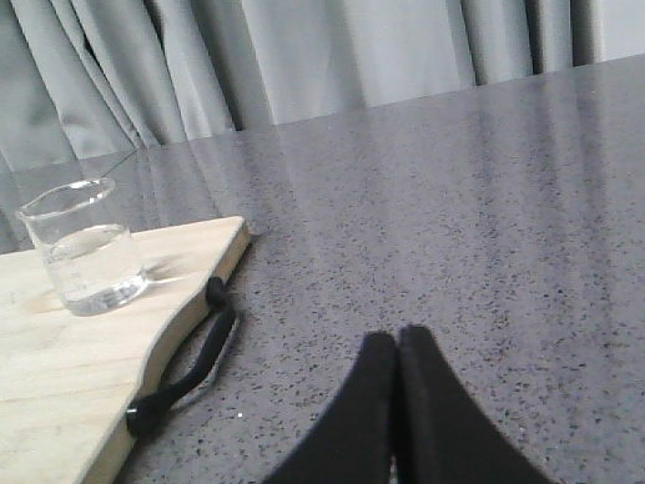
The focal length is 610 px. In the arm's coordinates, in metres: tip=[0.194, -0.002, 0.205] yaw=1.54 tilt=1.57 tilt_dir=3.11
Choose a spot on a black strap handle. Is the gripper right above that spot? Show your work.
Black strap handle: pixel (146, 411)
Going straight down, the gripper lands: below the image
Gap right in the image: about -0.119 m
Gap up in the image: about 0.106 m
Image right, in the arm's axes = (cos(yaw), sin(yaw)) = (cos(1.54), sin(1.54)) = (0.031, 1.000)
Image up, in the arm's axes = (-sin(yaw), cos(yaw)) = (-1.000, 0.031)
Move = gap right * image right + gap up * image up = -0.119 * (0.031, 1.000) + 0.106 * (-1.000, 0.031) = (-0.110, -0.116) m
Target = tip + move = (0.194, -0.002) + (-0.110, -0.116) = (0.084, -0.118) m
Distance to move = sqrt((-0.110)^2 + (-0.116)^2) = 0.160 m
Lined up (within 0.02 m)? 0.160 >= 0.02, so no
